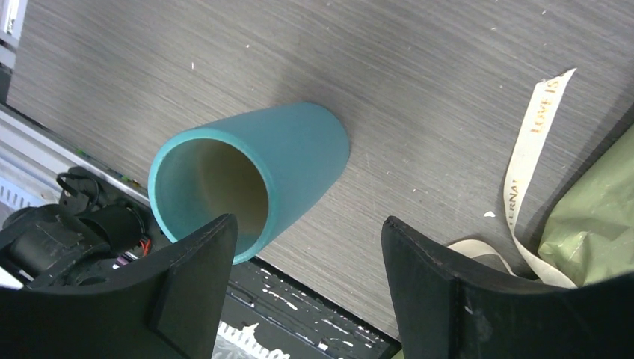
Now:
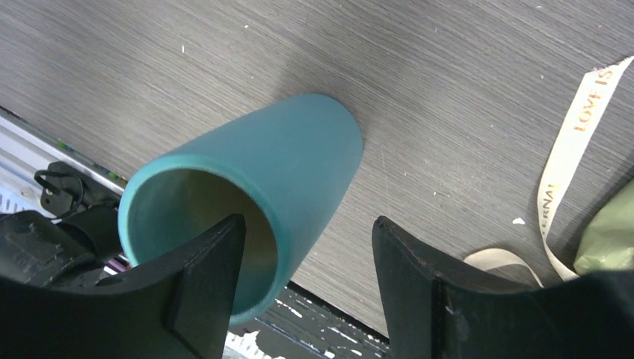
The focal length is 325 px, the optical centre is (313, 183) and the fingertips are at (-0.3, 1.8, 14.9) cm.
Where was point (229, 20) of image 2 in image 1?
[232, 41]
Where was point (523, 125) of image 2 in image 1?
[488, 128]
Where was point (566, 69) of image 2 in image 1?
[520, 79]
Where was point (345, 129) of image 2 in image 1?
[333, 133]
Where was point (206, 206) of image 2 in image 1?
[217, 185]
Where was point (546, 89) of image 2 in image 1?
[505, 97]
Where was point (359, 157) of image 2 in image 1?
[346, 158]
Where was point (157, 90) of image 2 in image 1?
[168, 102]
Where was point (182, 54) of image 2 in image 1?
[191, 70]
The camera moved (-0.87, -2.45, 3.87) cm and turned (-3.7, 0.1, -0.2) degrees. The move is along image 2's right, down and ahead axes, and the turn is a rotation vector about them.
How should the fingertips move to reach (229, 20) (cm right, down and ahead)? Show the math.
In image 1: (232, 41)
Lens distortion: small
Corrected for the turn = (232, 41) rotated by (3.7, -0.1, 0.2) degrees = (229, 15)
Disparity in y = 15 - 20 = -5 px, too small to triangulate
Depth: about 30.0 cm
Right of the camera: about -7.8 cm
Down from the camera: about -15.2 cm
From the fingertips = (right, down, depth) - fingertips = (-7.8, -15.2, 30.0) - (-0.3, 1.8, 14.9) = (-7.5, -17.0, 15.1) cm
Would the fingertips close on that exact spot? no
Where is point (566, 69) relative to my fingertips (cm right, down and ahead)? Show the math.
In image 1: (520, 79)
Lens distortion: small
Corrected for the turn = (520, 79) rotated by (3.7, -0.1, 0.2) degrees = (524, 56)
Disparity in x = 524 - 566 = -42 px
Pixels from centre = 524 - 313 = 211 px
Depth = (focal length * move right - pixels from centre * move ahead) / disparity = (325 * (-0.87) - 211 * 3.87) / (-42) = (-282.75 - 816.57) / (-42) = -1099.32 / (-42) = 26.2 cm
Right of the camera: about 20.8 cm
Down from the camera: about -9.4 cm
From the fingertips = (right, down, depth) - fingertips = (20.8, -9.4, 26.2) - (-0.3, 1.8, 14.9) = (21.1, -11.2, 11.3) cm
Would the fingertips close on that exact spot? no
